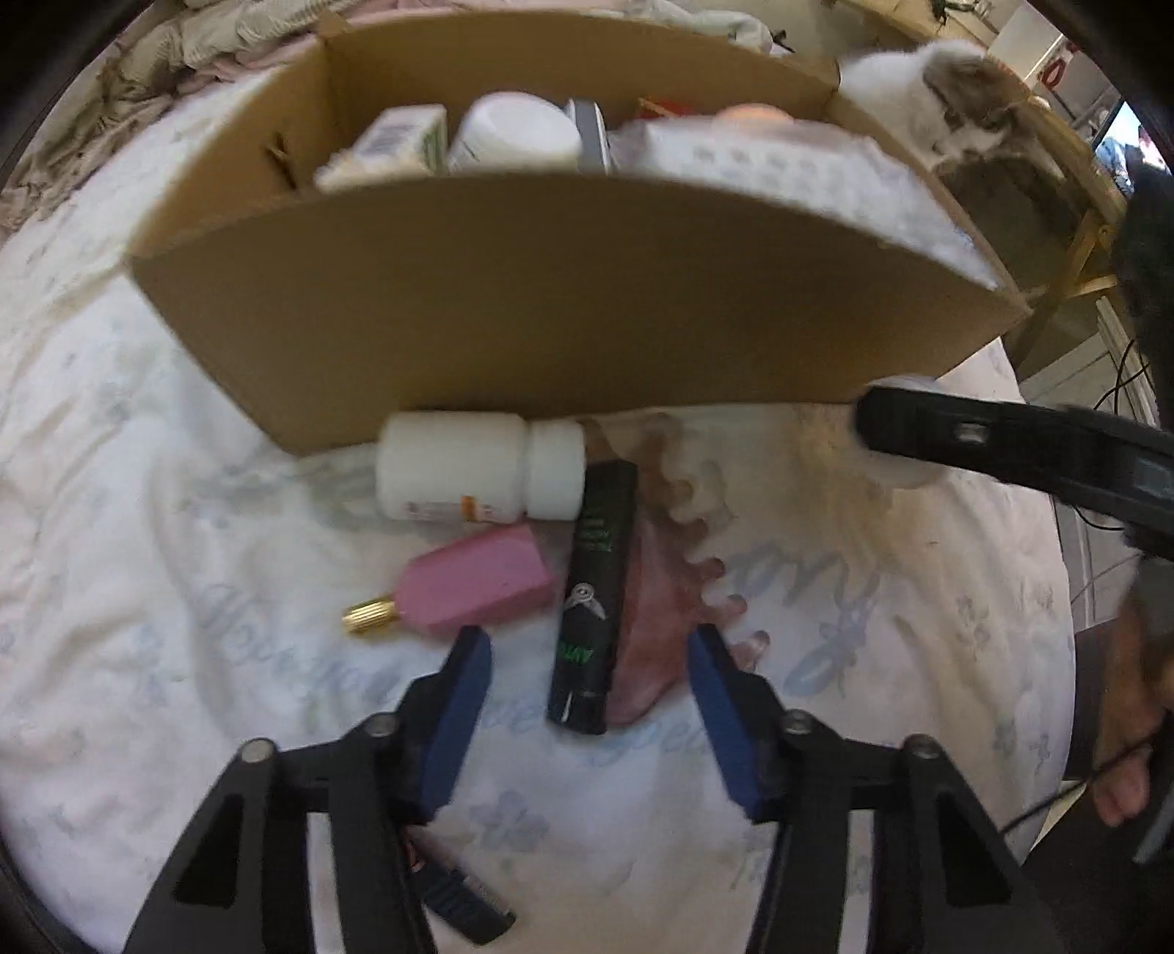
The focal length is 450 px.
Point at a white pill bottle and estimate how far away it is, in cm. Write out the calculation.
Position in the image: (478, 478)
Endpoints: (478, 522), (482, 412)
Size in the image = √((482 - 478)² + (522 - 412)²) = 110 px
Real size ≈ 3.1 cm
Depth = focal length · real size / size in the image = 450 · 3.1 / 110 = 12.7 cm
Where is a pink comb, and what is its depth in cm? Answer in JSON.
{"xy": [660, 587], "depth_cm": 13.8}
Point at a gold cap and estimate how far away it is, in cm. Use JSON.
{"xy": [370, 616], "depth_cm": 11.8}
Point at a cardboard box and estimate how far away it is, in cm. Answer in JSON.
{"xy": [557, 315], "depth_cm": 9.8}
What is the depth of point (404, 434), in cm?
11.5
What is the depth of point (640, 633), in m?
0.130
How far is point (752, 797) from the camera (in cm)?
6.4
